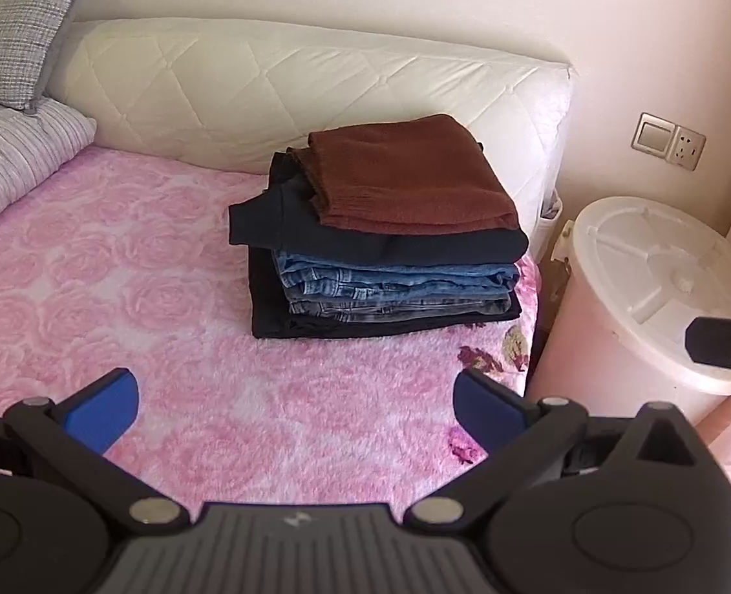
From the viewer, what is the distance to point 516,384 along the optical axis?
64.6 cm

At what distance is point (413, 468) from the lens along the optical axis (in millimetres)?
551

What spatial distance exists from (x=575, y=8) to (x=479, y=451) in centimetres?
81.2

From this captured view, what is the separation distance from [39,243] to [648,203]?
1278 millimetres

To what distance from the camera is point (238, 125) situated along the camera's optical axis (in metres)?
0.905

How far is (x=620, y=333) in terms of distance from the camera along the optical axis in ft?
2.263

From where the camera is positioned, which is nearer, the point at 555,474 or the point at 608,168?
the point at 555,474

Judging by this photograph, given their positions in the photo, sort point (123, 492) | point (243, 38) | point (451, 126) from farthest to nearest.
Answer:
1. point (243, 38)
2. point (451, 126)
3. point (123, 492)

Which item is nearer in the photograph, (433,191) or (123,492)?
(123,492)

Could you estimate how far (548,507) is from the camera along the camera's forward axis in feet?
0.204

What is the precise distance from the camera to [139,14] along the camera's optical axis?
97.8cm

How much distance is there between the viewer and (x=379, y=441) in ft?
1.881

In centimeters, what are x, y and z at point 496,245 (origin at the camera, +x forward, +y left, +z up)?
(62.4, -17.7, 6.6)

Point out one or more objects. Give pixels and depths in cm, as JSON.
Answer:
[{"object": "pink rose-patterned blanket", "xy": [3, 297], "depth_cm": 67.3}, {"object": "grey checked pillow", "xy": [22, 32], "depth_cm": 79.9}]

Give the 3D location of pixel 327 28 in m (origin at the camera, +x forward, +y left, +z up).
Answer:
(0.875, 0.064, 0.550)

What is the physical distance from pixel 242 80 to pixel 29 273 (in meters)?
0.566

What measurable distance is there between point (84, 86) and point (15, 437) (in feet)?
3.853

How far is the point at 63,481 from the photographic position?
0.063 metres
